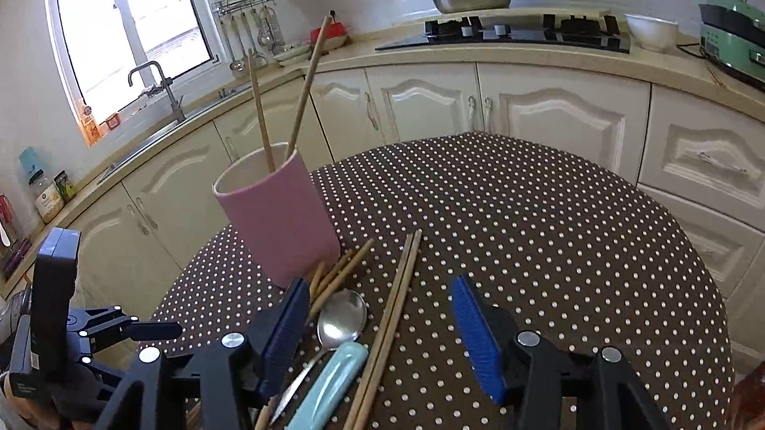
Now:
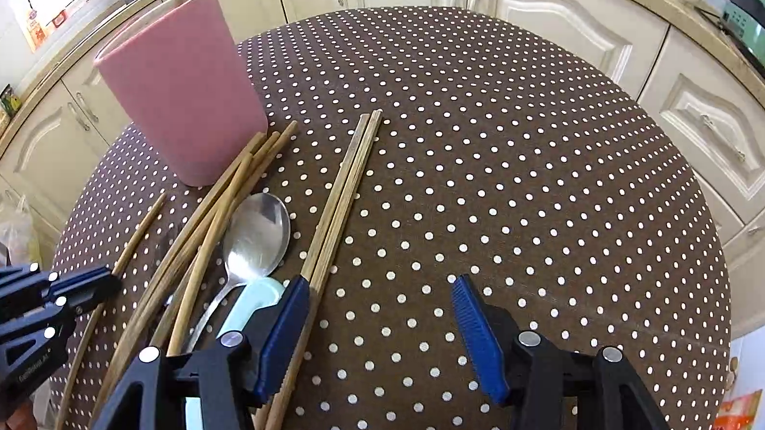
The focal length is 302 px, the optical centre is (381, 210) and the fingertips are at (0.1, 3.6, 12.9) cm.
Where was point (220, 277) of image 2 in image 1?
[315, 346]
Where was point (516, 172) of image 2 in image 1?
[533, 261]
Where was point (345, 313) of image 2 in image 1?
[406, 361]
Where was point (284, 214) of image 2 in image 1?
[362, 302]
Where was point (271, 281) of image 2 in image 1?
[354, 344]
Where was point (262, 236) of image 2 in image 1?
[346, 316]
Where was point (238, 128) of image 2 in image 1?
[316, 248]
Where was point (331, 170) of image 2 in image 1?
[390, 274]
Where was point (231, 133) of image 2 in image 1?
[311, 251]
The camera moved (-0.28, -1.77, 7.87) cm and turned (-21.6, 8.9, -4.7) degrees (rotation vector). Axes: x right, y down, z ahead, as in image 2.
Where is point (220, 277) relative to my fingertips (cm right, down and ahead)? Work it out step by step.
Same point in image 1: (315, 346)
Lens distortion: too large to triangulate
Estimated depth ≈ 14.6 cm
Right of the camera ≈ -8.8 cm
Down from the camera ≈ 3.7 cm
From the fingertips = (right, down, depth) − fingertips = (-8.8, 3.7, 14.6) − (0.1, 3.6, 12.9) = (-8.9, 0.1, 1.7) cm
Would closing now pinch that exact spot? no
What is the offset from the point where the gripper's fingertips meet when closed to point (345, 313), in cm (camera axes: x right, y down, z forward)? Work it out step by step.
Same point in image 1: (406, 361)
Lens distortion: too large to triangulate
Estimated depth ≈ 13.7 cm
Right of the camera ≈ -1.7 cm
Down from the camera ≈ 4.9 cm
From the fingertips = (right, down, depth) − fingertips = (-1.7, 4.9, 13.7) − (0.1, 3.6, 12.9) = (-1.8, 1.3, 0.8) cm
Would closing now pinch that exact spot? maybe
